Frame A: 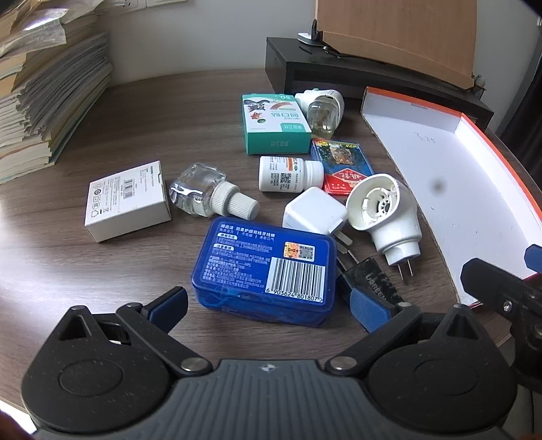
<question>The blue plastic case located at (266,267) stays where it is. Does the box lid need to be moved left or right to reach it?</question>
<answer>left</answer>
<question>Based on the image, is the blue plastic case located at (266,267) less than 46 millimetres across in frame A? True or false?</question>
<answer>false</answer>
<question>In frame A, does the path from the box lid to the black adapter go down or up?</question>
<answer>down</answer>
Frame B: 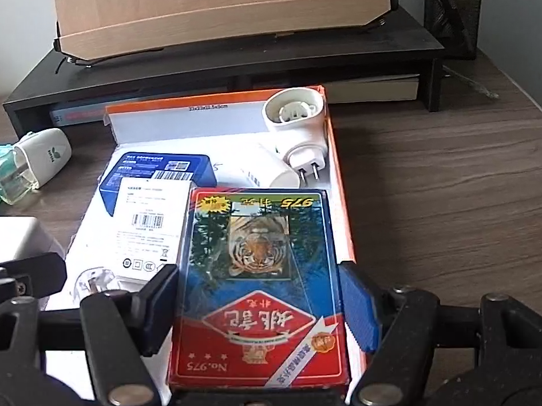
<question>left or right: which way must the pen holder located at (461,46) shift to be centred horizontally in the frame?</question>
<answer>left</answer>
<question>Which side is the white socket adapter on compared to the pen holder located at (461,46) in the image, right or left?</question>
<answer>left</answer>
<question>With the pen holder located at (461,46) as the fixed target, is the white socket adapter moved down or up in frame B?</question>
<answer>up</answer>
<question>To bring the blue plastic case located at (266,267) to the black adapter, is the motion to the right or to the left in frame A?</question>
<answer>right</answer>
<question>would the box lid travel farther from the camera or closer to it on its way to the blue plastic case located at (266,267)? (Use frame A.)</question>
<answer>closer</answer>
